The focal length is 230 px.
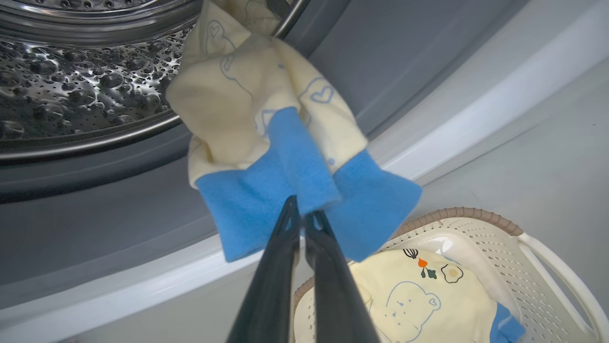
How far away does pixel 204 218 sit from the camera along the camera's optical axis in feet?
0.446

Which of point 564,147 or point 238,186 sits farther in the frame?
point 564,147

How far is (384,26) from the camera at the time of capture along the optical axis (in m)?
0.106

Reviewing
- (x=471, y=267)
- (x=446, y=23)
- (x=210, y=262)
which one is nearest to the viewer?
(x=446, y=23)

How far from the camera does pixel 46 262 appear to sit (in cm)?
10.7

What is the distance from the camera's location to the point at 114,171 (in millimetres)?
154

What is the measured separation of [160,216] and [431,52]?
15.8 cm

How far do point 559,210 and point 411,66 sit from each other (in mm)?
416

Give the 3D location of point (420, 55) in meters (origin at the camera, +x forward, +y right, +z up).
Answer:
(0.092, 0.047, 0.044)

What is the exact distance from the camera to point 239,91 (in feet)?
0.467

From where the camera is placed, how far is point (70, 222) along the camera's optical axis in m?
0.122

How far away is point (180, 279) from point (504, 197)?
0.447 metres

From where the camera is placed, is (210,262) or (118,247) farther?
(210,262)

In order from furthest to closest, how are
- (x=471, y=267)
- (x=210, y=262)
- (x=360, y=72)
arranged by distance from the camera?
1. (x=471, y=267)
2. (x=210, y=262)
3. (x=360, y=72)

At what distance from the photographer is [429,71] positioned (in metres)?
0.095

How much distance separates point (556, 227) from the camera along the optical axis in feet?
1.057

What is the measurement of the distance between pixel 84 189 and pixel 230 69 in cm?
11.7

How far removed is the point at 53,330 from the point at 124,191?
0.125 meters

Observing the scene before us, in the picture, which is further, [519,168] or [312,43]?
[519,168]

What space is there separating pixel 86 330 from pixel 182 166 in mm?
152

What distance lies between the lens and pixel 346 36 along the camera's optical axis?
12.6 centimetres

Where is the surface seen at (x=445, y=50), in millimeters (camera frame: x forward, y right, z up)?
(88, 54, 44)

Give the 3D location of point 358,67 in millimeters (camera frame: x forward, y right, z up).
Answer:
(118, 28, 50)
